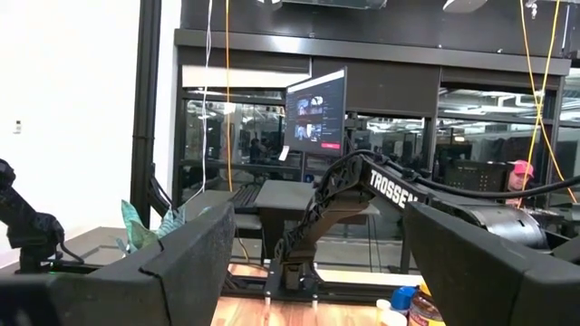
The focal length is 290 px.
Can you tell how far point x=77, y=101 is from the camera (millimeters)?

Its depth is about 2755 millimeters.

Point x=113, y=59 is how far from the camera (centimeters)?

Point x=113, y=59 sits about 302.5 centimeters away.

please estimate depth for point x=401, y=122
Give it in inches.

Point x=401, y=122 sits about 142.1 inches away.

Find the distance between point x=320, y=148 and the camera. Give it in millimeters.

That's 1168 millimeters.

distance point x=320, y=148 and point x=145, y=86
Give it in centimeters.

Roughly 68.8 centimeters in a straight line.

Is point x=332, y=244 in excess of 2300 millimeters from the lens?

yep

